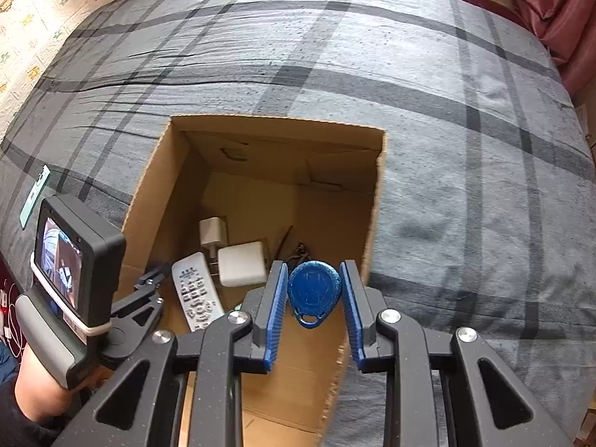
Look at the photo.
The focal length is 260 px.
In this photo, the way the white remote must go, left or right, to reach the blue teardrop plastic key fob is right.
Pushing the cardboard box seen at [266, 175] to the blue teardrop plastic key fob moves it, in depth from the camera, closer
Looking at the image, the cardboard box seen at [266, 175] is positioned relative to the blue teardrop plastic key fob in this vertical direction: up.
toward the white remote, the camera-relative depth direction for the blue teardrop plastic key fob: farther
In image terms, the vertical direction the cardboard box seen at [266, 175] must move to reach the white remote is down.
